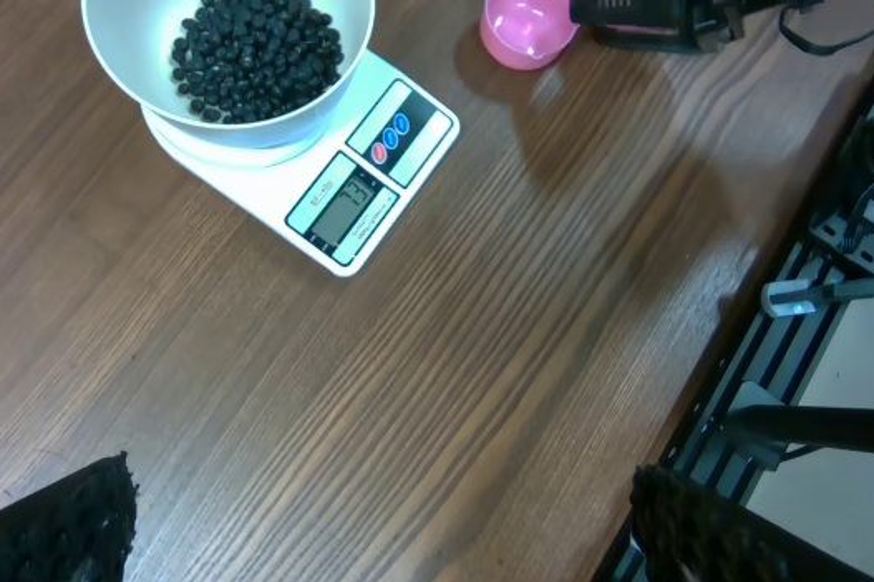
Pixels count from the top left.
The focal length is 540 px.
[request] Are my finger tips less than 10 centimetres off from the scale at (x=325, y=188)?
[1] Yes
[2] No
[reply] 2
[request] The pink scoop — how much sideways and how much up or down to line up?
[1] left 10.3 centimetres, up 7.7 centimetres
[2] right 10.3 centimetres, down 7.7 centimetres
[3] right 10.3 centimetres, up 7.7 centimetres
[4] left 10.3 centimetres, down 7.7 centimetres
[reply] 3
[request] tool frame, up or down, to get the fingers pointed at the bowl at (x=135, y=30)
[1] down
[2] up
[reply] 2
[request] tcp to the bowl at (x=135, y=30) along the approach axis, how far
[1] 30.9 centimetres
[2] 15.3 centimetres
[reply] 1
